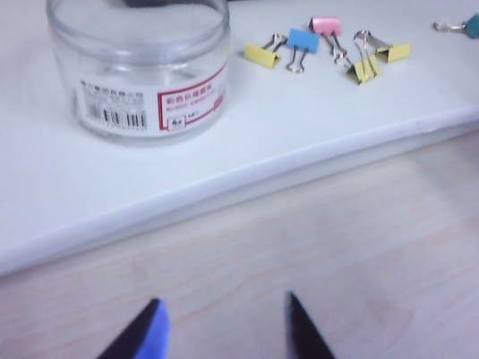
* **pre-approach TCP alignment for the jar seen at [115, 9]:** left 0.080 m; up 0.033 m
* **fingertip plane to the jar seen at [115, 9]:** 0.183 m
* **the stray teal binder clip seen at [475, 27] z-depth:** 0.396 m
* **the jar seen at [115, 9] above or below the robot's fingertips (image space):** above
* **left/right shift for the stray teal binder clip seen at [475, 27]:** right 0.210 m
